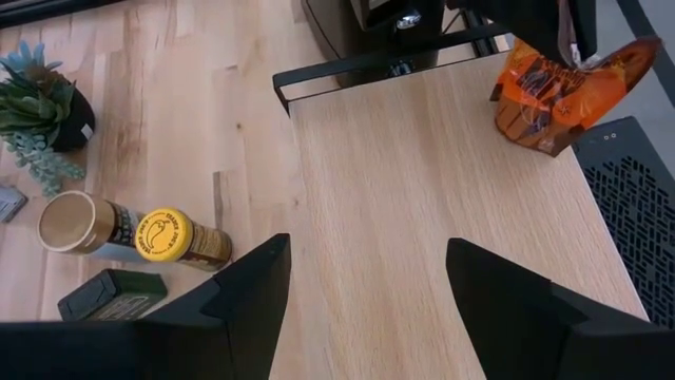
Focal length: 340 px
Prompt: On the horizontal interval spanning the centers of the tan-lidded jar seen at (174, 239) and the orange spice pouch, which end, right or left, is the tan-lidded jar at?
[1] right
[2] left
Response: 2

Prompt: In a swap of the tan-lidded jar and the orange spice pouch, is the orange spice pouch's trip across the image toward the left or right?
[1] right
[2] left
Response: 2

